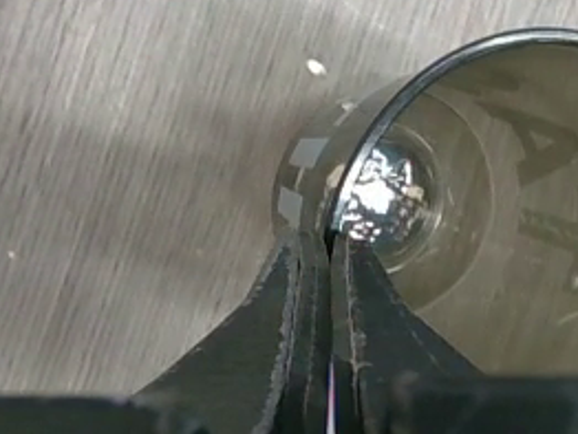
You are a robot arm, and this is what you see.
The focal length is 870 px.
1. Where along the depth axis is the point at [91, 122], counting from the camera (inches)? Roughly is fine.
9 inches
2. How far does the camera sit from the point at [261, 133] (inches)? Roughly is fine.
10 inches
3. From the camera's point of view, is the point at [415, 338] or the point at [131, 263] farther away?
The point at [131, 263]
4. For the log: distance between the point at [415, 338] and the point at [131, 263] (inches)? Roughly is fine.
6 inches
